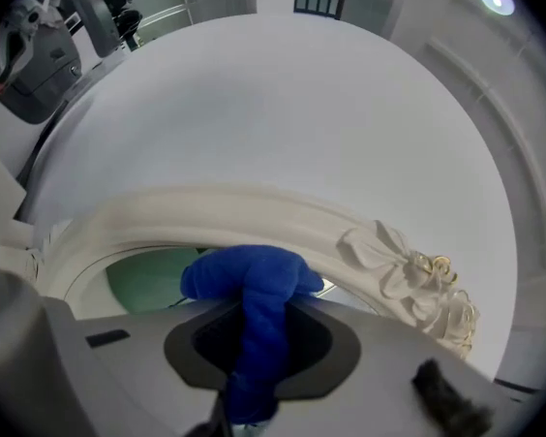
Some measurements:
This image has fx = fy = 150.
- measured depth of the blue cloth located at (248, 274): 8.6 cm
- estimated depth of the spot at (230, 296): 8.7 cm
